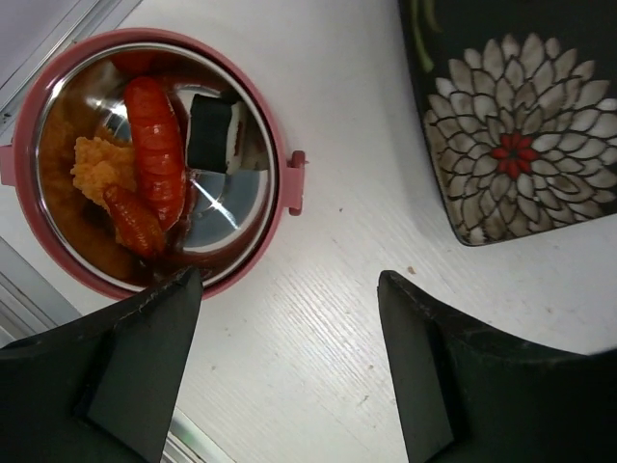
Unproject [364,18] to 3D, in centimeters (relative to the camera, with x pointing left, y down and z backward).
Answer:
(-4.0, -13.7, -23.8)

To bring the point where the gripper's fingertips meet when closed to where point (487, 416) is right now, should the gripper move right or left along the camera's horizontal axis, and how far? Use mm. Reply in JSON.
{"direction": "right", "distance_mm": 36}

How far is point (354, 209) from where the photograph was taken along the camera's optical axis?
0.862ft

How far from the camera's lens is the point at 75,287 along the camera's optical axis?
281 mm

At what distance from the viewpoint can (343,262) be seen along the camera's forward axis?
27.1cm

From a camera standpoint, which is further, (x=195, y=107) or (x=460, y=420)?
(x=195, y=107)

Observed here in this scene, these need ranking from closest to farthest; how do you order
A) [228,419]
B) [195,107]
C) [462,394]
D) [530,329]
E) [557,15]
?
[462,394]
[195,107]
[557,15]
[530,329]
[228,419]

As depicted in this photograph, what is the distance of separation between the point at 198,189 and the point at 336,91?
4.50 inches

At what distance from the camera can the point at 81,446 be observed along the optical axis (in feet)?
0.244

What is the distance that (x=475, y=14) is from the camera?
0.225m

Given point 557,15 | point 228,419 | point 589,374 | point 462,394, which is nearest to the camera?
point 589,374

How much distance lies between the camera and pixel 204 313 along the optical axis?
11.12 inches

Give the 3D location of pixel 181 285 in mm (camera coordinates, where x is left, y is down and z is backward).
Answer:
(40, 17, -128)

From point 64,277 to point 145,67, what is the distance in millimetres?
168

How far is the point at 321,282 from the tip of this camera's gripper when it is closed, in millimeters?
128

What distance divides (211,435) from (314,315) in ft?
0.438

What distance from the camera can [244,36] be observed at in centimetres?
24.2

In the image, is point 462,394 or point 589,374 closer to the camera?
point 589,374

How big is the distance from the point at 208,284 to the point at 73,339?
13.3 cm

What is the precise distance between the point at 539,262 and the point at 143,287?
0.265m

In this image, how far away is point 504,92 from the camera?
23.5cm

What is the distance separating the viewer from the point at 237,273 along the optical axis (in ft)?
0.679

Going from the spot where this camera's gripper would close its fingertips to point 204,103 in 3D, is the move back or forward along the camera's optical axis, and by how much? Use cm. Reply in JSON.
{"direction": "forward", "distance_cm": 5.4}

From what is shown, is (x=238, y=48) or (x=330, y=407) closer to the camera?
(x=238, y=48)

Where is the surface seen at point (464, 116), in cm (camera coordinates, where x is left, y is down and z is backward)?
(-10.3, -7.5, -23.7)

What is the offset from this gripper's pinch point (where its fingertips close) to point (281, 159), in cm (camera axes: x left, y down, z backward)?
(0.5, -5.5, -4.3)

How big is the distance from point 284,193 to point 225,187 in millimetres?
78
